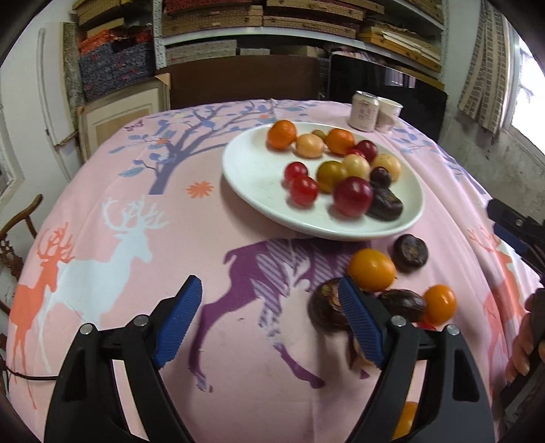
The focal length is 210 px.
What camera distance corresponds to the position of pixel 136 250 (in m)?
0.18

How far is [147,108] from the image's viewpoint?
0.86 meters

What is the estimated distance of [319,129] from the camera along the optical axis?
326 millimetres

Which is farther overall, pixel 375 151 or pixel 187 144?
pixel 187 144

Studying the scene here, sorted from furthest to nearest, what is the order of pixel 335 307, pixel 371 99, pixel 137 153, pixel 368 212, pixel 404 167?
pixel 371 99 → pixel 137 153 → pixel 404 167 → pixel 368 212 → pixel 335 307

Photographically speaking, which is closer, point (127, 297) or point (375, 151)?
point (127, 297)

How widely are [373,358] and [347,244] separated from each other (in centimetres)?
14.1

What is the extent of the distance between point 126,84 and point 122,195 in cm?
119.8

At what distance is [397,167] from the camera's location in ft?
0.80

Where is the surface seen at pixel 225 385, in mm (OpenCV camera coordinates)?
(-29, 108, 108)

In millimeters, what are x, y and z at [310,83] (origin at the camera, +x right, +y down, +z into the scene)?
(228, -783, 962)

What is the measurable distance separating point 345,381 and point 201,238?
0.573 feet

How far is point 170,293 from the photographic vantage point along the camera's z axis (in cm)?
15.3

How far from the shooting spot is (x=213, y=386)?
0.348 ft

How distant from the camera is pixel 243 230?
0.666 feet

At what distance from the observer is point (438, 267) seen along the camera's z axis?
172mm

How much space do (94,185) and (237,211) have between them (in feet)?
0.82

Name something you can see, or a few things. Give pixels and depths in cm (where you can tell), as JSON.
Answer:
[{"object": "wooden chair", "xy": [11, 259]}, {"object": "dark fruit", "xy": [324, 307], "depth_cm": 13.4}, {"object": "white plate", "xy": [252, 191]}]
